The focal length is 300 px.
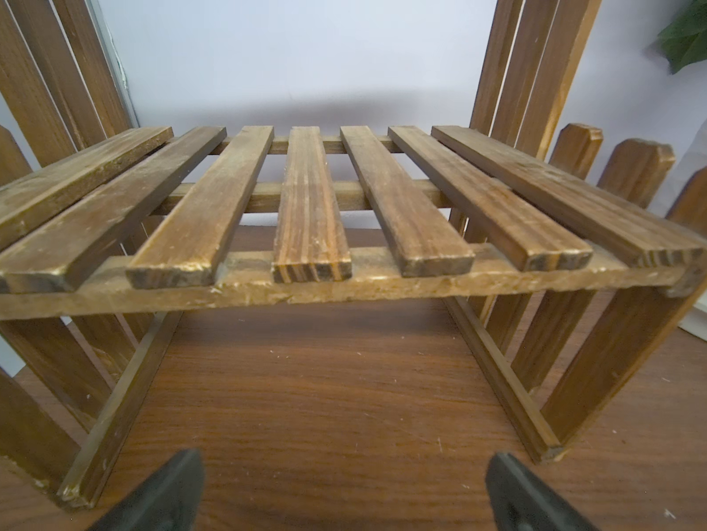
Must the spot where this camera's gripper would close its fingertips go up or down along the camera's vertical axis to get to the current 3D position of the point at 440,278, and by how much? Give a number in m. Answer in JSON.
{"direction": "up", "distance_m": 0.052}

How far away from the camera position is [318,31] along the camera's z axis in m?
0.369

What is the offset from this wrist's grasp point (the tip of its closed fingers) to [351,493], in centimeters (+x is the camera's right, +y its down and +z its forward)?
(0.2, 7.9, 9.0)

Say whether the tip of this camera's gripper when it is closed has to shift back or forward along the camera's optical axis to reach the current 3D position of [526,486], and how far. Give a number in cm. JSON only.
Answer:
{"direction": "back", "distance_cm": 1.9}

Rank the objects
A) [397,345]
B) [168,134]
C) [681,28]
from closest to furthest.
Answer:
1. [168,134]
2. [397,345]
3. [681,28]

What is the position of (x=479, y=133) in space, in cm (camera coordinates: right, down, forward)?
(9.2, -8.9, 22.9)

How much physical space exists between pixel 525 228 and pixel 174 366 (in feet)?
0.935

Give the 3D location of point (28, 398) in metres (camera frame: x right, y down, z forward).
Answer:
(-0.168, 0.064, 0.142)

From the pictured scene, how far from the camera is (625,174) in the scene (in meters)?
0.151

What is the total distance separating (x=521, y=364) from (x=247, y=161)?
23.0cm

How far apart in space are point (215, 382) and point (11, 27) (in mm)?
240

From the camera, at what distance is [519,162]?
0.561 ft

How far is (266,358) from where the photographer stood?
27.0 cm

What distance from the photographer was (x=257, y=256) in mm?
97

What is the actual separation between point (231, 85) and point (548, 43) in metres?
0.358

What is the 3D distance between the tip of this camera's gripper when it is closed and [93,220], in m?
0.116

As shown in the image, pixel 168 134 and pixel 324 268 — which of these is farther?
pixel 168 134

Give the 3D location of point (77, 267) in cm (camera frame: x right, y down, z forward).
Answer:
(-8.2, 0.1, 8.5)

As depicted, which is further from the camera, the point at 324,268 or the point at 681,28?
the point at 681,28

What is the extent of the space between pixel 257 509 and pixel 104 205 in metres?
0.175

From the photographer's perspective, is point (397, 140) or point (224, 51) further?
point (224, 51)

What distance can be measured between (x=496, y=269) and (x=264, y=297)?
7.5cm

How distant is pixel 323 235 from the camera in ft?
0.322

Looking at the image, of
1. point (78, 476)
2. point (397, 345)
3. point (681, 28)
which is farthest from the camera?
point (681, 28)

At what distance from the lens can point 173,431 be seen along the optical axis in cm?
20.7

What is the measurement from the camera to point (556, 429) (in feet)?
0.636

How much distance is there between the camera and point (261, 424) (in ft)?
0.709
